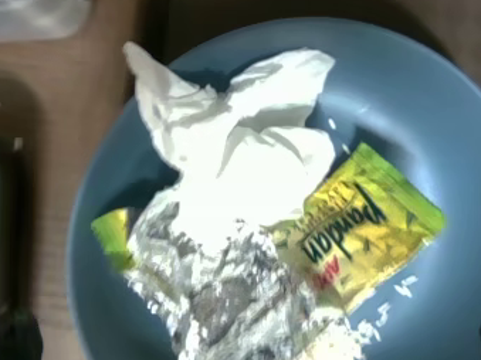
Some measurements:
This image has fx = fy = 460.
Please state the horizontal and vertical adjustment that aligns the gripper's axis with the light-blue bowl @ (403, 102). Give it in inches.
right: 2.6 inches, up: 0.2 inches
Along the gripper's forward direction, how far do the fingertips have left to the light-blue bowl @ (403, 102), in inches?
about 5.3 inches
